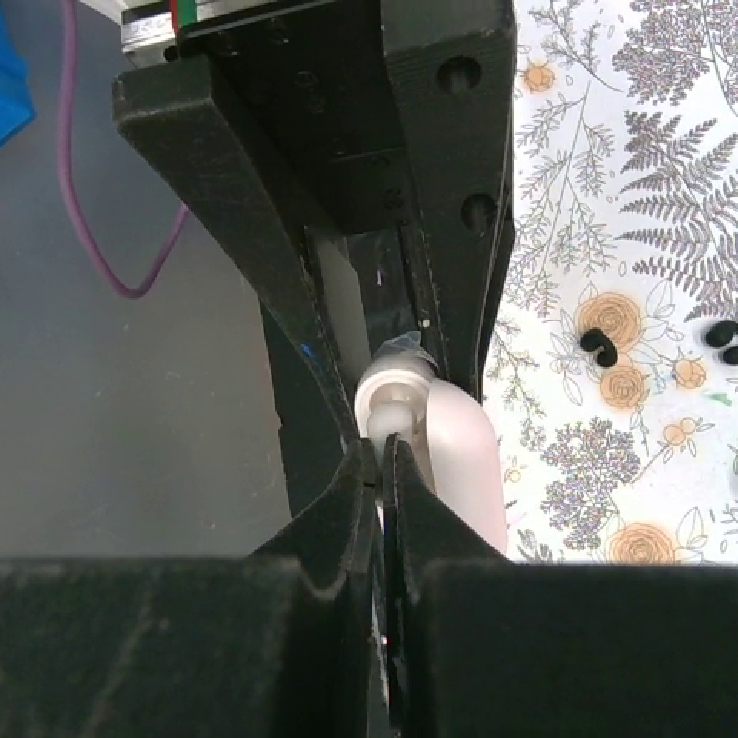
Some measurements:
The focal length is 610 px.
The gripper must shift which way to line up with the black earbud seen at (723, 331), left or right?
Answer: Going by the photo, right.
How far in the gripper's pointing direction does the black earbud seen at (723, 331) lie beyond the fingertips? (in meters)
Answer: Estimated 0.169 meters.
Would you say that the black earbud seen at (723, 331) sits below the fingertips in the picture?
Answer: No.
